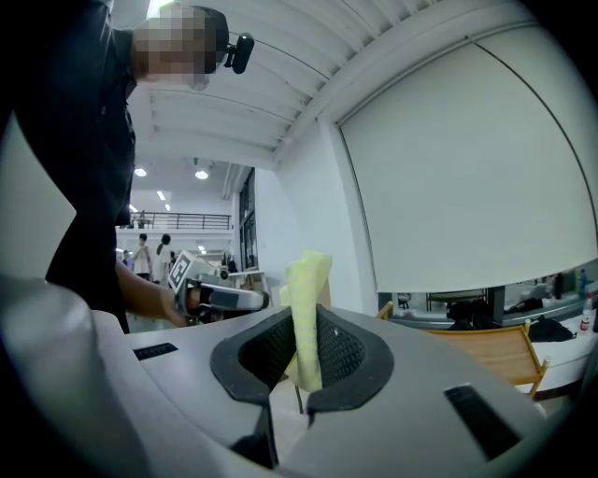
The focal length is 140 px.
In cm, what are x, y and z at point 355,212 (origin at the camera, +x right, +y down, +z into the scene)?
(40.9, -21.0, 112.7)

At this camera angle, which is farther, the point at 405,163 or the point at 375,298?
the point at 375,298

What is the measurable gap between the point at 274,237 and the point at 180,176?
533.8cm

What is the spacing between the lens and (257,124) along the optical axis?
1.552 m

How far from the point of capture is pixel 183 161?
3.739m

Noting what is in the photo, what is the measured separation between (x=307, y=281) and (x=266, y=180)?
2.858m

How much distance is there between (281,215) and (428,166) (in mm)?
1790

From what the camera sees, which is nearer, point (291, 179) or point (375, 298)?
point (375, 298)

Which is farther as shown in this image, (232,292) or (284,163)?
(284,163)

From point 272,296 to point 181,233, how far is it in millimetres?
6263

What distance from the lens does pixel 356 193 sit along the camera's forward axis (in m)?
1.199

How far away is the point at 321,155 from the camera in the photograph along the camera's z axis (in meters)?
1.325

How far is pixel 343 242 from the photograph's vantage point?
111.9 cm

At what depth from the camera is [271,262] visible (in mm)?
2367

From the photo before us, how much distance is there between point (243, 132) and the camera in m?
1.616

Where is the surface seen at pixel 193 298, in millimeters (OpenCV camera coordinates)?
(-166, 90, 169)

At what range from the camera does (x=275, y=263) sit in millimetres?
2250

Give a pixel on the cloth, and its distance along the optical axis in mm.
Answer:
(307, 300), 88 mm
